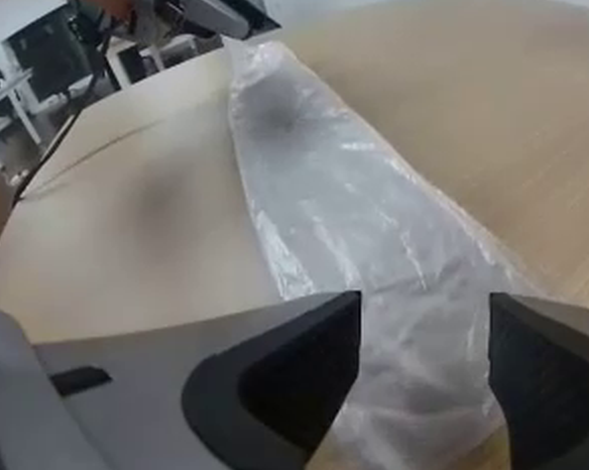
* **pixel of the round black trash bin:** no round black trash bin in this image
* **bunched bag position in the image:** x=358, y=226
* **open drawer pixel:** open drawer not found
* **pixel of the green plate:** not visible
